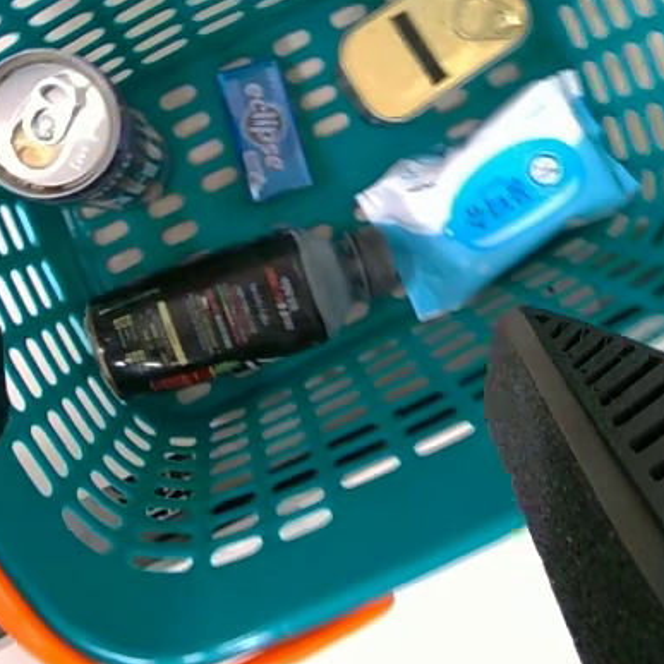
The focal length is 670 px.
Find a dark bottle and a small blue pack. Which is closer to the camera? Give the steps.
Dark bottle: at (215, 319), depth ~ 33.6 cm
Small blue pack: at (261, 127), depth ~ 37.0 cm
Compare the depths: 33.6 < 37.0
Answer: dark bottle
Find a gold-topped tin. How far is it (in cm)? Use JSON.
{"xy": [438, 36], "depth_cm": 34.8}
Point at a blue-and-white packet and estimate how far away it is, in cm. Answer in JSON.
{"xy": [507, 198], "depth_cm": 35.3}
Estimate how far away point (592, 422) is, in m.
0.086
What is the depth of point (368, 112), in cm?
36.1
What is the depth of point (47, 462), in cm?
27.9
